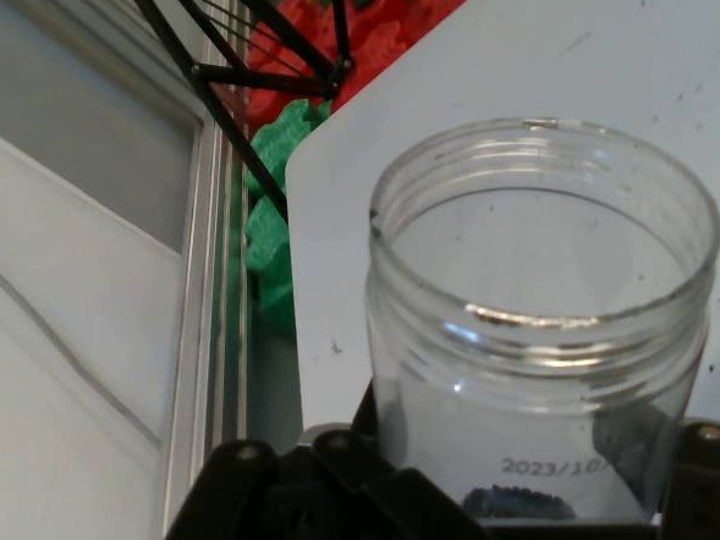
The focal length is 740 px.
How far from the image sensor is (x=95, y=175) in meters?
0.819

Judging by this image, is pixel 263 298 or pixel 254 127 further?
pixel 254 127

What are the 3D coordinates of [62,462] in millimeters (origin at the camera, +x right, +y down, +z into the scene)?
(-233, 152, 585)

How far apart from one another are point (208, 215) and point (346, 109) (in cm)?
22.6

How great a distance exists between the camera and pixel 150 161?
3.004 feet

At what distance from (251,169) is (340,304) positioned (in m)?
0.234

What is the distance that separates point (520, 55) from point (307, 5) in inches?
23.11

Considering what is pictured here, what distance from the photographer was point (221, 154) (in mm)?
933

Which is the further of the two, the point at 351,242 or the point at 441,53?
the point at 441,53

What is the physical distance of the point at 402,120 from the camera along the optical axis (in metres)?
0.644

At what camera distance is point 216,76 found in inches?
28.40

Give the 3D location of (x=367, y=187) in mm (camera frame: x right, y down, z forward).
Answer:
(6, -70, 626)

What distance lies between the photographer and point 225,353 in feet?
2.292

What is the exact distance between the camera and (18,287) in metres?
0.645

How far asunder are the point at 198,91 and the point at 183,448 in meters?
0.335

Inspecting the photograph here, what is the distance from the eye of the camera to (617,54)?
50.5 cm

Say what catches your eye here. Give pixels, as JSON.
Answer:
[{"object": "clear plastic jar", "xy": [540, 336]}]
